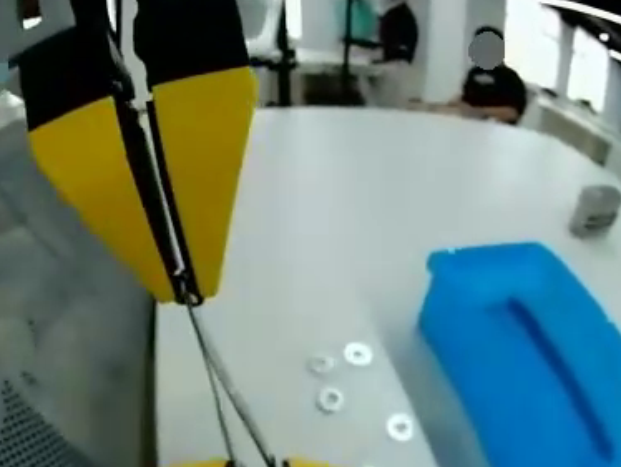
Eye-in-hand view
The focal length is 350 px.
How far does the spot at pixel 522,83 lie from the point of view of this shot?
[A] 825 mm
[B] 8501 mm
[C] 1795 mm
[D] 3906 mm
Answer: C
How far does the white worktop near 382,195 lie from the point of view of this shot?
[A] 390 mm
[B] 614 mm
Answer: A
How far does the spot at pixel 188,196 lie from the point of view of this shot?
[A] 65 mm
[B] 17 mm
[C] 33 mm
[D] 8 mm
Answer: A
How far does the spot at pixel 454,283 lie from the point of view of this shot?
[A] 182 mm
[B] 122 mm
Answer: A
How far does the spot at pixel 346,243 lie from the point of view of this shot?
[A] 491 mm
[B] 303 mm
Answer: B
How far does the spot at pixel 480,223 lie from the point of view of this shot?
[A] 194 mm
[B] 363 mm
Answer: B
